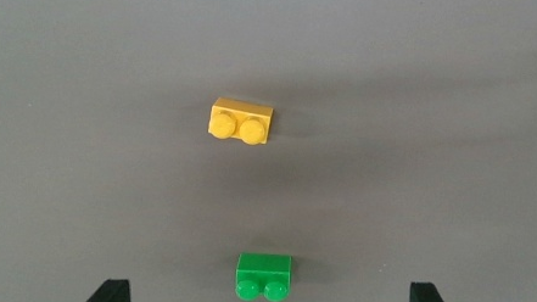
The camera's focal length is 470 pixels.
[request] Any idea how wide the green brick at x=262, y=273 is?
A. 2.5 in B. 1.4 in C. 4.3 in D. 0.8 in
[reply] A
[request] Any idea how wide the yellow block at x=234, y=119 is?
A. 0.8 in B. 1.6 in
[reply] B
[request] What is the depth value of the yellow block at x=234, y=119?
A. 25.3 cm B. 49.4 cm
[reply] B
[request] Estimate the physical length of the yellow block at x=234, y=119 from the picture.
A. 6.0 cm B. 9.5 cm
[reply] A
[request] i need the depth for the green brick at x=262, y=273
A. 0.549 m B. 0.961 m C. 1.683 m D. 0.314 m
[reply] A
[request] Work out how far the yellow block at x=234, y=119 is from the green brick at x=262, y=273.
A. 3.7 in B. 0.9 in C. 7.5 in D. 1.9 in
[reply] C
